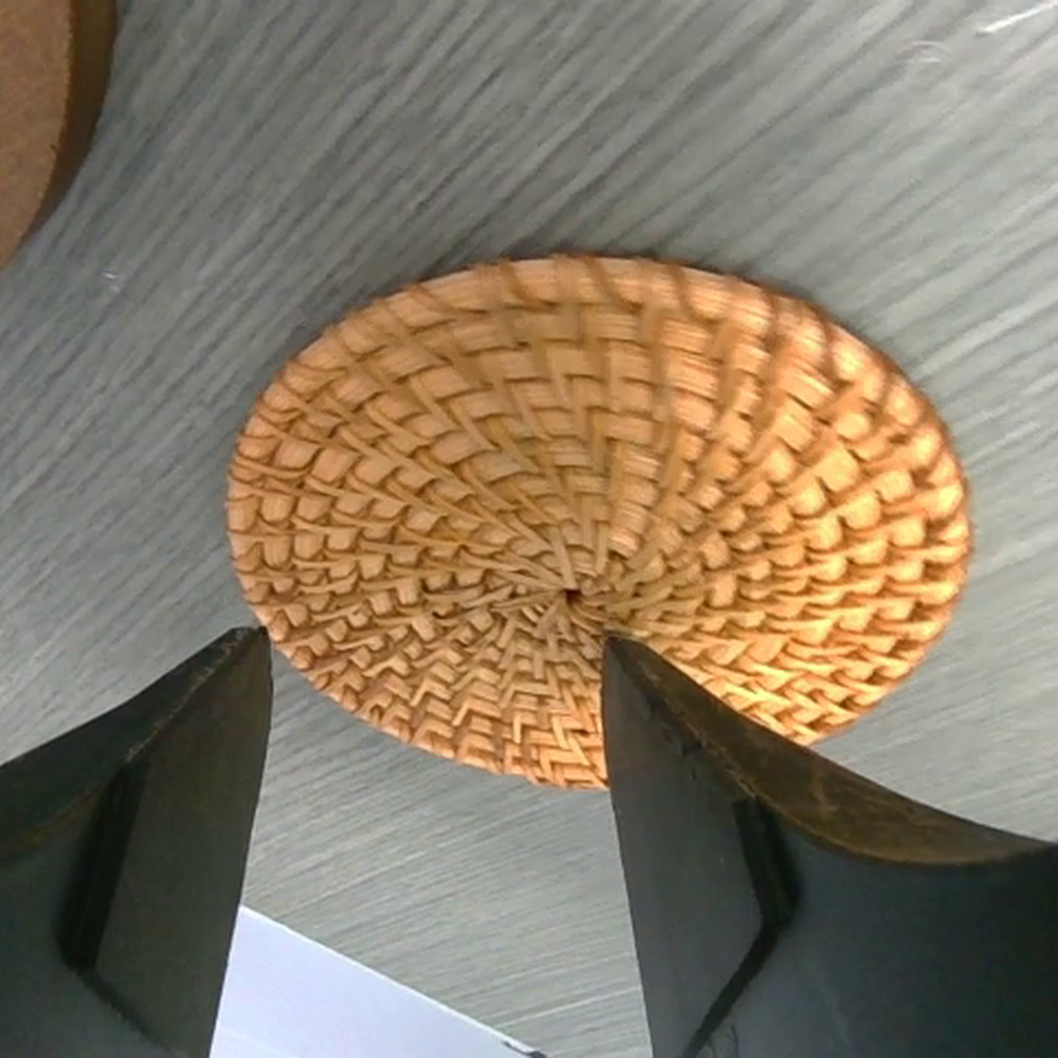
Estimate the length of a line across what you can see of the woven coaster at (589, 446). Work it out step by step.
True size ~ 10.3 cm
Edges: (244, 587), (948, 442)
Apparent size = sqrt((948 - 244)**2 + (587 - 442)**2) = 719 px
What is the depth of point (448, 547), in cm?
14.1
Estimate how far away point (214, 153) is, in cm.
11.0
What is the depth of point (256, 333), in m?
0.126
